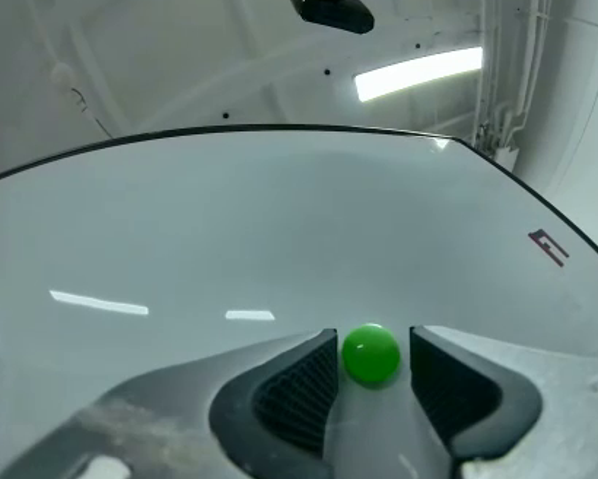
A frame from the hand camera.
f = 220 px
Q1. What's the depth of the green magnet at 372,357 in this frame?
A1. It's roughly 0.106 meters from the lens.

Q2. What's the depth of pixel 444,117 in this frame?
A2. It's roughly 1.999 meters from the lens.

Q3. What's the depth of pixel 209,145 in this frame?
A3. It's roughly 0.271 meters from the lens.

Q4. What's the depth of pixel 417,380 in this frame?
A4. It's roughly 0.090 meters from the lens.

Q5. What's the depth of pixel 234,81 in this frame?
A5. It's roughly 1.689 meters from the lens.

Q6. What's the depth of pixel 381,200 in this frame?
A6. It's roughly 0.200 meters from the lens.

